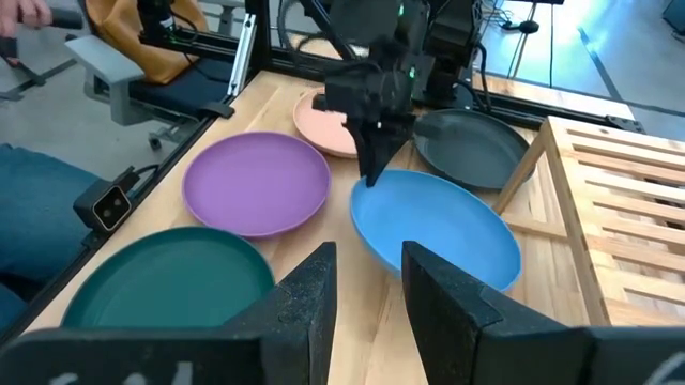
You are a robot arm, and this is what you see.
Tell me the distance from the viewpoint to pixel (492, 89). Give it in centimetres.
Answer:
Approx. 72.3cm
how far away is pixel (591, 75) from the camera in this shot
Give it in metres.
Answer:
Approx. 2.584m
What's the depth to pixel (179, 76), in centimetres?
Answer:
Approx. 115.7cm
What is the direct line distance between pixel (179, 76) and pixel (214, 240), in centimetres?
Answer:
Approx. 95.5cm
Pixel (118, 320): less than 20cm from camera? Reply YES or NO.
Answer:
NO
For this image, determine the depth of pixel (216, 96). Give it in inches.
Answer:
Approx. 42.6in
